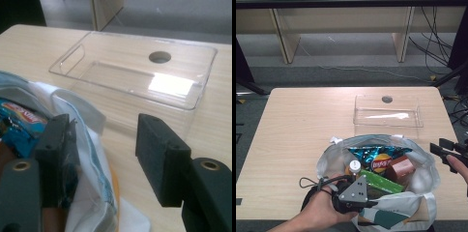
Prompt: Estimate how far from the lens point (x=29, y=52) is. In cm, please. Leave out the unit.
Response: 57.2

Prompt: Need to know if point (x=29, y=39) is further from the camera than the tray at (x=141, y=73).
Response: yes

Prompt: Please tell me the depth of point (x=41, y=13) as seen from the camera. In cm, please. Leave out the unit.
Response: 143.6

Prompt: Measured from the camera, is point (x=150, y=206) farther than point (x=145, y=10)?
Response: no

